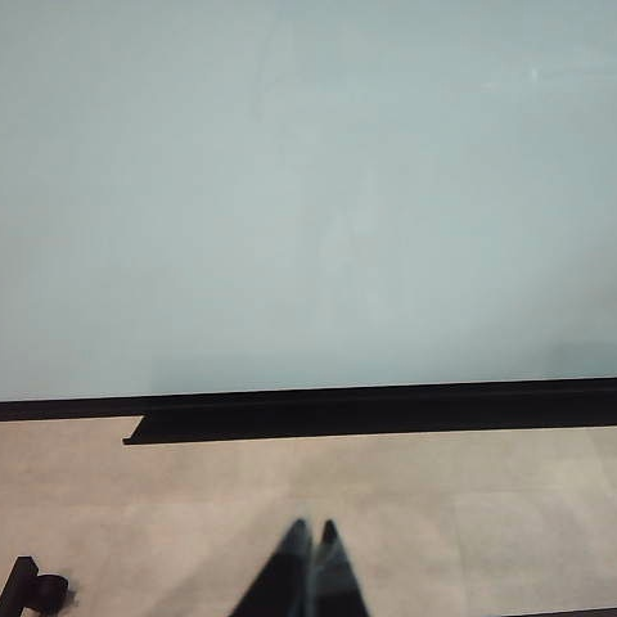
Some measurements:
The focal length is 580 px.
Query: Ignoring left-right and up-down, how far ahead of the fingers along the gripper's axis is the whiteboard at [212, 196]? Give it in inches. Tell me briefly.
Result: Looks like 13.7 inches.
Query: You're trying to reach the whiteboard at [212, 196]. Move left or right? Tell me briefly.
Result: My answer: left.
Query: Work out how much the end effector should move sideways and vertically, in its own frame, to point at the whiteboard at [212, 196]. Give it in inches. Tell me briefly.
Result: It's 4.3 inches left and 2.2 inches down.
